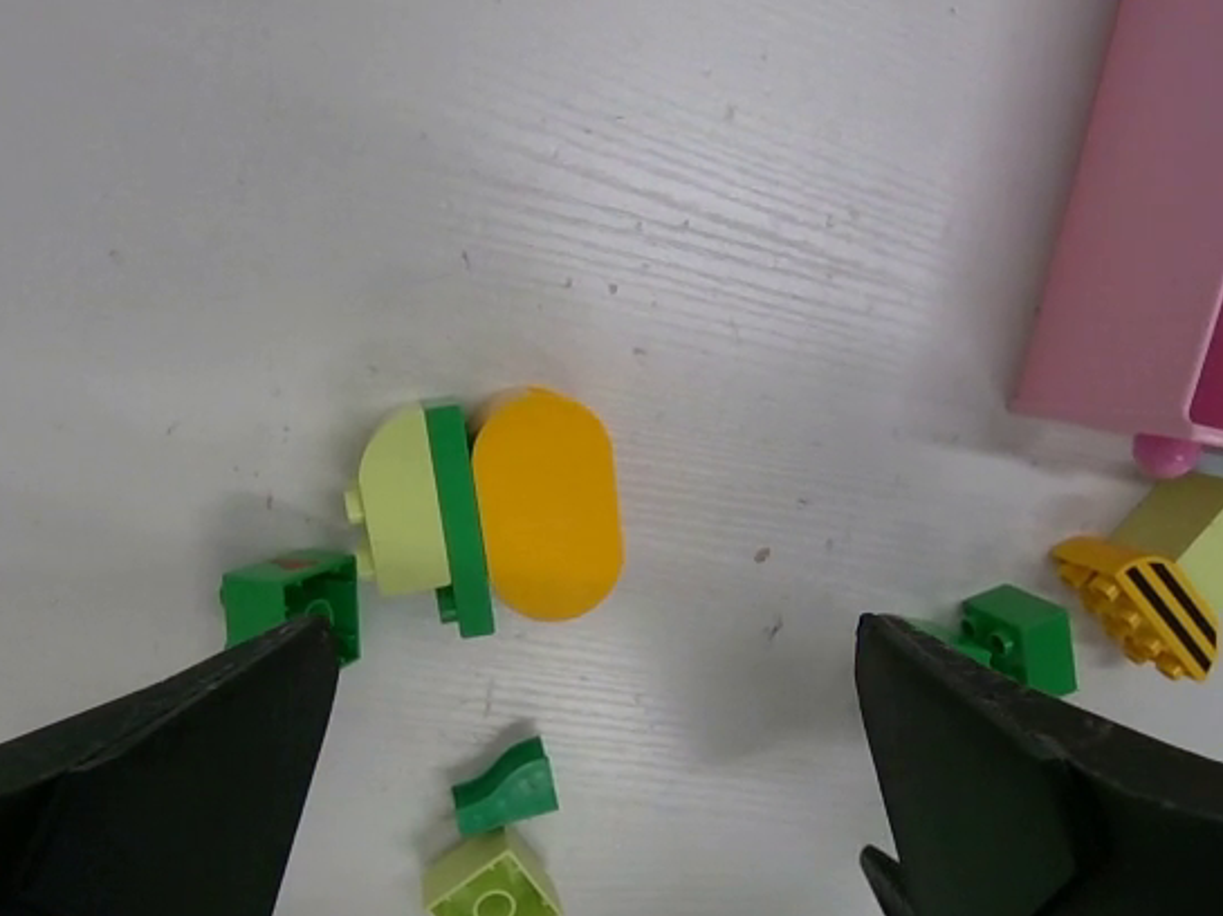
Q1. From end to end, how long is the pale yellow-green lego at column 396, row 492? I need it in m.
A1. 0.044 meters.

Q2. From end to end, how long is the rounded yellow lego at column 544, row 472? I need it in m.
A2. 0.063 meters.

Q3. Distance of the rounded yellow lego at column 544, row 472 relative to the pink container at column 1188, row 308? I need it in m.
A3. 0.182 meters.

